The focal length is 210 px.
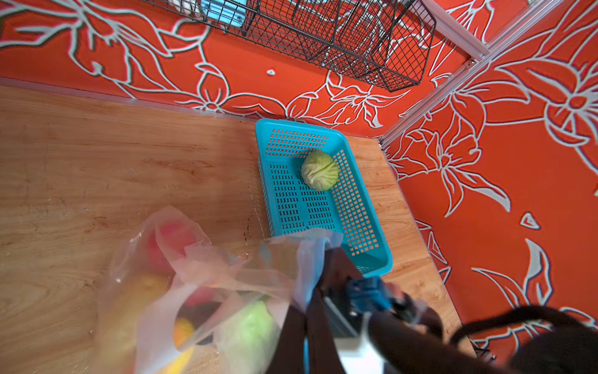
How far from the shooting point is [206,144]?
49.1cm

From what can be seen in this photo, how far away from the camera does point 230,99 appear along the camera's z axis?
1.798ft

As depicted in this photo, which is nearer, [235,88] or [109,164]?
[109,164]

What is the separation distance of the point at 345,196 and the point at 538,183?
49.8cm

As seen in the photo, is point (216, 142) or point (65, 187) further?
point (216, 142)

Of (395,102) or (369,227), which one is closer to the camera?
(369,227)

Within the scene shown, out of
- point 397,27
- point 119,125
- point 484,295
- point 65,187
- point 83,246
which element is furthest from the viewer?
point 484,295

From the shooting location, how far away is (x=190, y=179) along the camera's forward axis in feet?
1.43

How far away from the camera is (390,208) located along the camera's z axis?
0.71 m

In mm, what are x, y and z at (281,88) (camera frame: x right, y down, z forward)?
(-61, -228, 564)

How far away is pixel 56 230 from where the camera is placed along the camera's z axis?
0.31 meters

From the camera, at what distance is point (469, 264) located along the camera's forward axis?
2.205ft

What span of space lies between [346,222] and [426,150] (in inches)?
18.42

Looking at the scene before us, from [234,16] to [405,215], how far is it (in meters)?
0.71

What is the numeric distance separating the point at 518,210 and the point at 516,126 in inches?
8.54

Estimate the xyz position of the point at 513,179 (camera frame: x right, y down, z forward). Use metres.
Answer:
(0.582, 0.002, 0.581)

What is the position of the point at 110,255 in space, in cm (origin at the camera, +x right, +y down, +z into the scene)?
(-30.2, 11.1, 32.6)

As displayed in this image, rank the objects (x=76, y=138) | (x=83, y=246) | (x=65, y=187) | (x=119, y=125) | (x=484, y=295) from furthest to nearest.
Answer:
(x=484, y=295) > (x=119, y=125) > (x=76, y=138) > (x=65, y=187) > (x=83, y=246)

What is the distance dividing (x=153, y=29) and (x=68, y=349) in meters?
0.47

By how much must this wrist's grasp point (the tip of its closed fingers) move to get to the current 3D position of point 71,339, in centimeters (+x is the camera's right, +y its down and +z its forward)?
(-30.2, 14.4, 17.8)

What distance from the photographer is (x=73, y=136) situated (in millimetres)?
373

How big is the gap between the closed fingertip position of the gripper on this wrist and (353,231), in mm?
459

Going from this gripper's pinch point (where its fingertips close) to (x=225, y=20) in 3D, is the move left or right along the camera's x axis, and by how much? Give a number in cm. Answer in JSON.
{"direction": "left", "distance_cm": 9.5}

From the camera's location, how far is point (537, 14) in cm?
52.3

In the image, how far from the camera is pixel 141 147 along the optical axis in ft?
1.37

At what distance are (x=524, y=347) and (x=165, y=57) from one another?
581 millimetres

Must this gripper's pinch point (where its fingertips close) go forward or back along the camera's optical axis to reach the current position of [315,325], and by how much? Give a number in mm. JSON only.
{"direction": "back", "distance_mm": 23}
